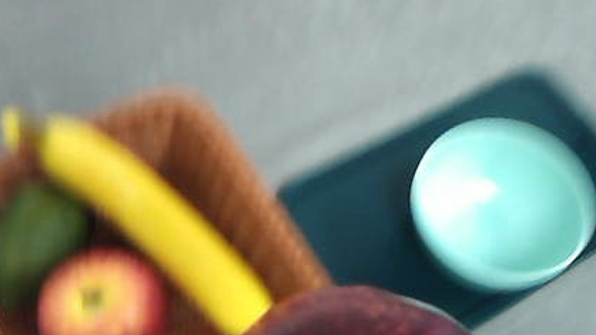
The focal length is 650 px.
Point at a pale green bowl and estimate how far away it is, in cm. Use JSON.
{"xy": [505, 200], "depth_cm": 49.1}
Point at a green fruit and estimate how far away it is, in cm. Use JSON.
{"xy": [42, 224], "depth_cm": 38.7}
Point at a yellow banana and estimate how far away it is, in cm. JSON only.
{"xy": [77, 153], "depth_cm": 38.5}
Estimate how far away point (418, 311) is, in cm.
11.9
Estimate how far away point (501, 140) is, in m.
0.468
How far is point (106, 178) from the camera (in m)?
0.393
